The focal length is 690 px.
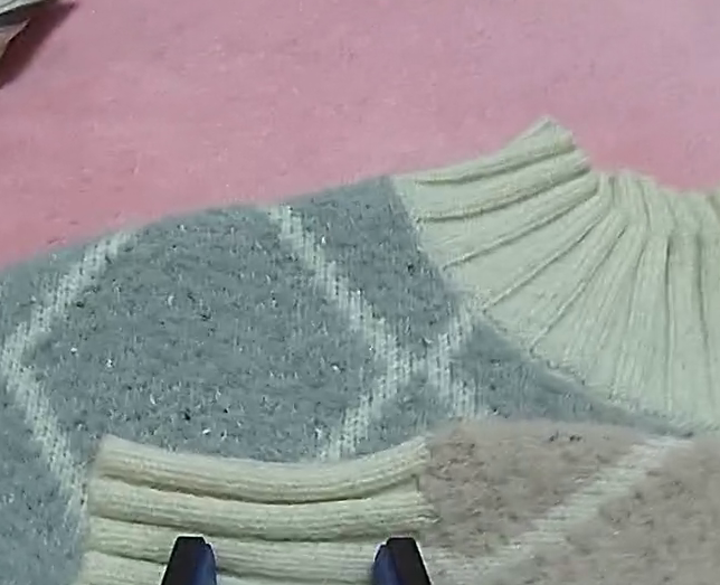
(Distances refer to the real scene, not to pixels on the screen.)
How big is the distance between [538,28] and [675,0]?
0.106 metres

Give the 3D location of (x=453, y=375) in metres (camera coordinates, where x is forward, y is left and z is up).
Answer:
(0.134, -0.018, -0.016)

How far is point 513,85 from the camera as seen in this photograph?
0.223 meters

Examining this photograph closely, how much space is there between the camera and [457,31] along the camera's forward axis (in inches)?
9.71

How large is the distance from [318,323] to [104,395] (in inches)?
1.74

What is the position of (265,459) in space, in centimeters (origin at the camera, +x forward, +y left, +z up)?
(11.8, 1.7, -2.9)

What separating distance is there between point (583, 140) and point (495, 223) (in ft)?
0.215

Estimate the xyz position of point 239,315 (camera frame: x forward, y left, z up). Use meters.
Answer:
(0.137, 0.024, -0.005)

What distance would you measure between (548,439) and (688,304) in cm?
6.2

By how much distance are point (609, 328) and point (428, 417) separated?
0.050 meters

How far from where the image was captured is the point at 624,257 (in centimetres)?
16.0

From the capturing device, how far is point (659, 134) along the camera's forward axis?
8.33 inches

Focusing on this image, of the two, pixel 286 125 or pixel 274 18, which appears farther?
pixel 274 18

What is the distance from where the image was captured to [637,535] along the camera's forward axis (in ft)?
0.362

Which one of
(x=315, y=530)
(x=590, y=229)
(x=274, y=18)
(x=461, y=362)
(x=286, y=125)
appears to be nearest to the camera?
(x=315, y=530)

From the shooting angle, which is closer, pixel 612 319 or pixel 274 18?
pixel 612 319

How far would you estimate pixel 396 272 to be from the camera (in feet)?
0.486

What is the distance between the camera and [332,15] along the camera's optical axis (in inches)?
9.90

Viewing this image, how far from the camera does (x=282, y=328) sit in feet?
0.446

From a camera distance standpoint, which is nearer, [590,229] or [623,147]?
[590,229]

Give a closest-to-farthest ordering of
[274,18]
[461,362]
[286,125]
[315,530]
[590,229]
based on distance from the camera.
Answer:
[315,530] → [461,362] → [590,229] → [286,125] → [274,18]

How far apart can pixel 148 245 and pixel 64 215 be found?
43mm

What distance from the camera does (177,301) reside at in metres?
0.137
